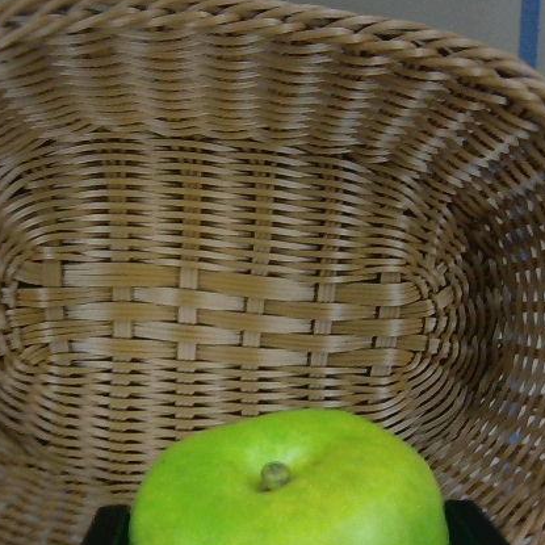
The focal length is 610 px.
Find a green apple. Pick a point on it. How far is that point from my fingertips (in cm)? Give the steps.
Where the fingertips would meet: at (284, 525), depth ≈ 16.0 cm
Green apple: at (302, 515), depth ≈ 13.7 cm
Ahead = object depth − fingertip depth = 13.7 − 16.0 = -2.3 cm
Right of the fingertips ≈ 0.2 cm
Down from the fingertips ≈ -1.1 cm
Distance = √(ahead² + right² + down²) = √((-2.3)² + 0.2² + (-1.1)²) = 2.6 cm
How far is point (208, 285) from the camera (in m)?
0.292
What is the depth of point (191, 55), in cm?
24.3
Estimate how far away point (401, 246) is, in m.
0.302
